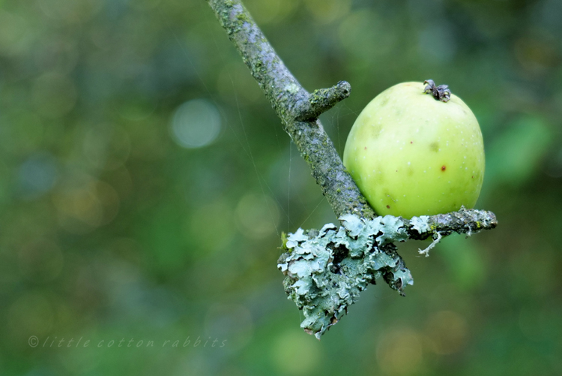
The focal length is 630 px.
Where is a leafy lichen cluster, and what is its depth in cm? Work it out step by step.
Position in the image: (342, 266)
Opposite edges: (289, 297), (405, 228)
Size in pixels = √((405 − 289)² + (297 − 228)²) = 135 px
Real size ≈ 3.7 cm
Depth = focal length × real size / size in pixels = 630 × 3.7 / 135 = 17.3 cm
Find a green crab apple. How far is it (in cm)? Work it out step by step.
Position in the image: (417, 151)
Opposite edges: (352, 127), (482, 178)
Size in pixels = √((482 − 352)² + (178 − 127)²) = 140 px
Real size ≈ 4.1 cm
Depth = focal length × real size / size in pixels = 630 × 4.1 / 140 = 18.4 cm
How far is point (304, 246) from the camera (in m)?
0.17
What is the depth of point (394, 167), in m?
0.18
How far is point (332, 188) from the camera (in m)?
0.18
